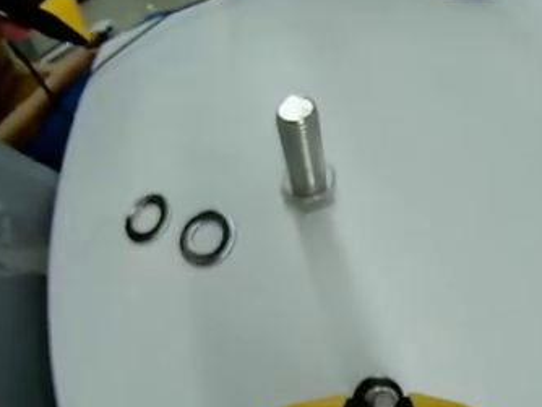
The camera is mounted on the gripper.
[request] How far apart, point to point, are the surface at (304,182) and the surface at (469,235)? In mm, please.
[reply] About 98 mm.
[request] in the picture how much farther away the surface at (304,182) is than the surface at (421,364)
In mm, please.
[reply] Estimated 44 mm.
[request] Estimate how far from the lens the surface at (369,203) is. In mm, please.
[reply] Roughly 193 mm from the viewpoint.
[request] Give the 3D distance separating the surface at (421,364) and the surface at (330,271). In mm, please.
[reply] I'd say 67 mm.
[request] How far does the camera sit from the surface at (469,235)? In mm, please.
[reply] It's roughly 168 mm from the lens.
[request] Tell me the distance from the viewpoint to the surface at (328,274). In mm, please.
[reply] Approximately 176 mm.
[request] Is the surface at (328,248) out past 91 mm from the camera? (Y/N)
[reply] Y
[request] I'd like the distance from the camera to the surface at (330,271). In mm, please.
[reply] Close to 177 mm.
